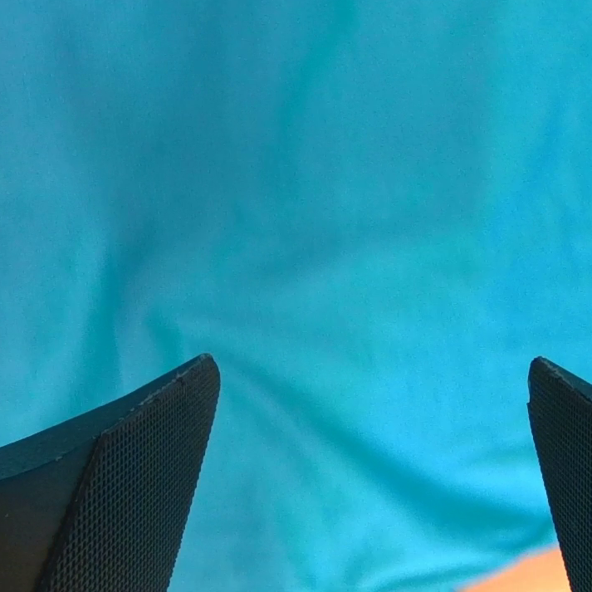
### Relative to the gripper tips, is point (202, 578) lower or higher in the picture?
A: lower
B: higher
A

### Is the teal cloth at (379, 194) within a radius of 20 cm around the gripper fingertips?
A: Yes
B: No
A

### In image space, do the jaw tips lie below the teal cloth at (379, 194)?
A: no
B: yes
B

